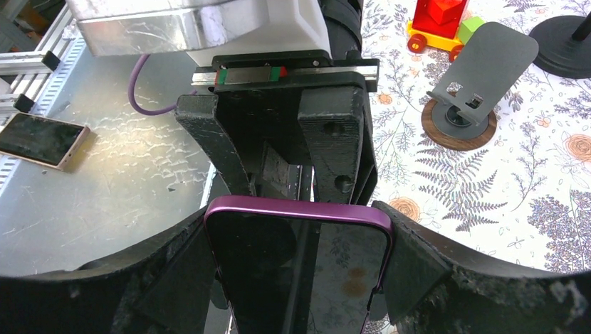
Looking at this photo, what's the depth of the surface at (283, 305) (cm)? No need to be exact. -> Roughly 14 cm.
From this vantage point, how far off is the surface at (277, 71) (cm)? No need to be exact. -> Its depth is about 12 cm.
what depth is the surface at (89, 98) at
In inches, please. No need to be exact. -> 22 in or so.
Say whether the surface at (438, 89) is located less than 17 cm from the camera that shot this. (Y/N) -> N
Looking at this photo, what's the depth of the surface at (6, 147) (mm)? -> Estimated at 506 mm.
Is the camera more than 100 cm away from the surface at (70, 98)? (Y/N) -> N
